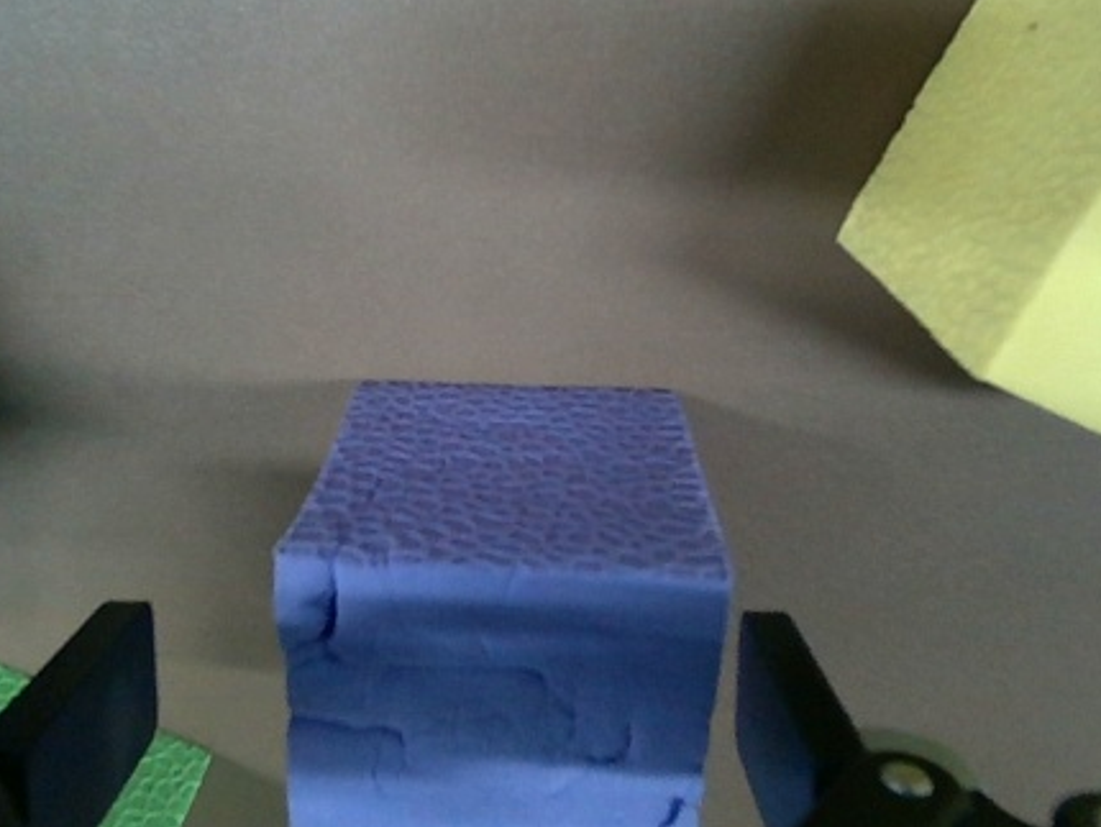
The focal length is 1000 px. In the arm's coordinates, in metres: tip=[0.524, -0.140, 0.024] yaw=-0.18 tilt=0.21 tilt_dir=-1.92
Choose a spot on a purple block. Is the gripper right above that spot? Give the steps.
Purple block: at (503, 646)
Going straight down, the gripper lands at: (447, 662)
Offset right in the image ~ 0.011 m
Offset up in the image ~ 0.024 m
Image right, in the arm's axes = (cos(yaw), sin(yaw)) = (cos(-0.18), sin(-0.18)) = (0.984, -0.179)
Image up, in the arm's axes = (-sin(yaw), cos(yaw)) = (0.179, 0.984)
Move = offset right * image right + offset up * image up = 0.011 * (0.984, -0.179) + 0.024 * (0.179, 0.984) = (0.015, 0.022) m
New position = tip + move = (0.524, -0.140) + (0.015, 0.022) = (0.539, -0.118) m
Length of the move = sqrt(0.015**2 + 0.022**2) = 0.027 m
Lined up (within 0.02 m)? 0.027 >= 0.02, so no
